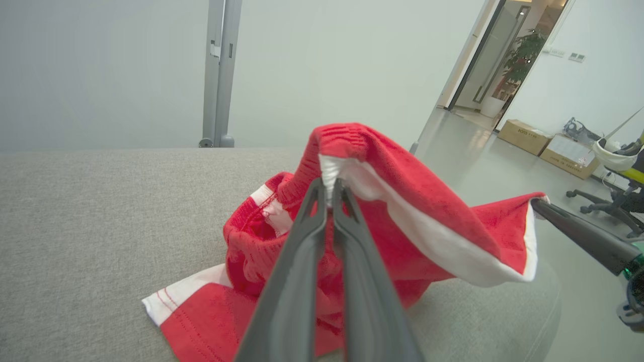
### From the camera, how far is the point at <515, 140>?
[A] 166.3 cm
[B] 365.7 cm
[B] 365.7 cm

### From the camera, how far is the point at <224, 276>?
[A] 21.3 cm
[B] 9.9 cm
[A] 21.3 cm

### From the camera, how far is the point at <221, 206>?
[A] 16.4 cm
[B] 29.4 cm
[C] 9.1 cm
[B] 29.4 cm

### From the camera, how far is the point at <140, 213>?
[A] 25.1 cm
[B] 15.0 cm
[A] 25.1 cm

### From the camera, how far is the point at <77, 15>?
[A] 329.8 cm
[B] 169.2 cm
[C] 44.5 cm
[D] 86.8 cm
[C] 44.5 cm

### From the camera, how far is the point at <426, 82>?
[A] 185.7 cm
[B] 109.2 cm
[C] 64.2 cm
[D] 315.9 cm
[B] 109.2 cm

